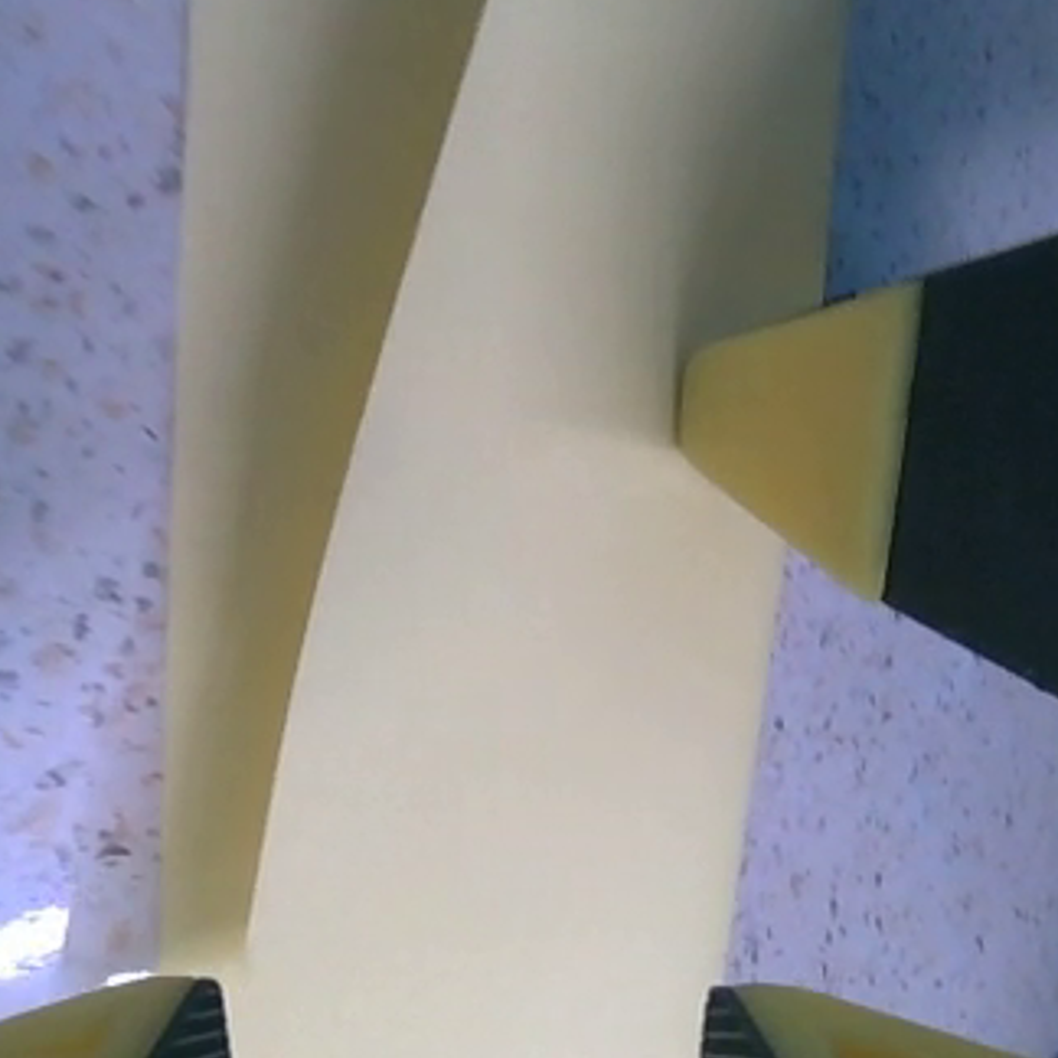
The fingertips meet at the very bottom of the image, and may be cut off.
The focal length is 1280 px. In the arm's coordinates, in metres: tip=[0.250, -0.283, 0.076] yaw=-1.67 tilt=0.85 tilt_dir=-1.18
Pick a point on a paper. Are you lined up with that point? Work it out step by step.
Paper: at (501, 834)
Going straight down, the gripper lands at: (43, 834)
Error right in the picture ≈ 0.072 m
Error up in the picture ≈ -0.016 m
Picture right, in the arm's axes = (cos(yaw), sin(yaw)) = (cos(-1.67), sin(-1.67)) = (-0.099, -0.995)
Picture up, in the arm's axes = (-sin(yaw), cos(yaw)) = (0.995, -0.099)
Move = error right × picture right + error up × picture up = 0.072 × (-0.099, -0.995) + (-0.016) × (0.995, -0.099) = (-0.023, -0.070) m
New position = tip + move = (0.250, -0.283) + (-0.023, -0.070) = (0.227, -0.353) m
Length of the move = √((-0.023)² + (-0.070)²) = 0.074 m
Lined up (within 0.02 m)? 0.074 ≥ 0.02, so no
